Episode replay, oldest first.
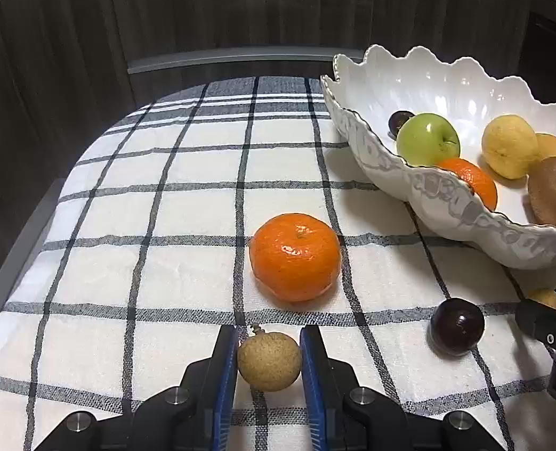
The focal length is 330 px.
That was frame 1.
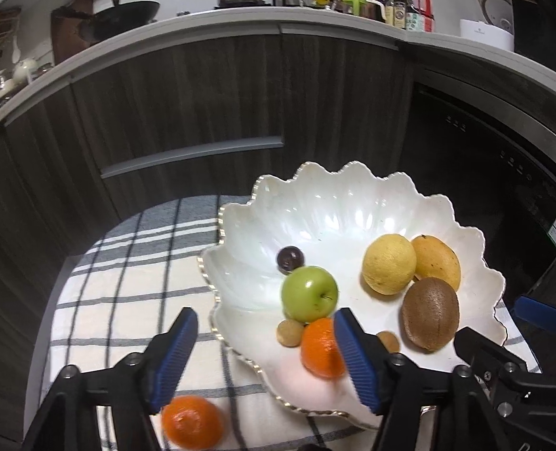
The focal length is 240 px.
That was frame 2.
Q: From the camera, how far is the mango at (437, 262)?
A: 8.2 in
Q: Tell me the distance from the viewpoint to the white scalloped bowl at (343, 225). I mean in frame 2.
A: 11.6 in
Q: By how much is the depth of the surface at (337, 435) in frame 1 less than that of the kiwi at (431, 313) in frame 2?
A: 3.8 in
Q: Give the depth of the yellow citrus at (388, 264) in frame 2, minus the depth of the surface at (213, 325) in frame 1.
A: 1.5 in
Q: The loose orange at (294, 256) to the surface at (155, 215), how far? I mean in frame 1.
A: 4.6 in
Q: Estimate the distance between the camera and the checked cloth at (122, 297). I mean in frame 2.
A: 9.0 in
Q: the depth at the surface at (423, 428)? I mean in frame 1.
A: 2.5 in
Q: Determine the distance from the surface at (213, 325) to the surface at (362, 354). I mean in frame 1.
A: 3.0 in
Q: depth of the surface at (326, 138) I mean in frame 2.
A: 28.2 in
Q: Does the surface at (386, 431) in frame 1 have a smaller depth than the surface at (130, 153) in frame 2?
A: Yes
